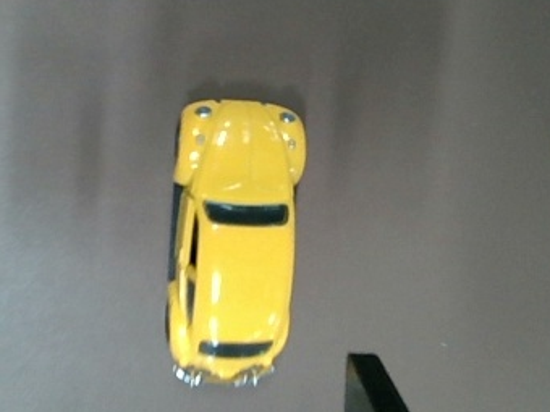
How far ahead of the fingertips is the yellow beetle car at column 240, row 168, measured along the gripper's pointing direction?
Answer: roughly 5.5 centimeters
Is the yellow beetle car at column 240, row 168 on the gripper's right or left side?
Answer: right
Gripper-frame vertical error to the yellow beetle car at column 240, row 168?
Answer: up by 4.4 centimeters
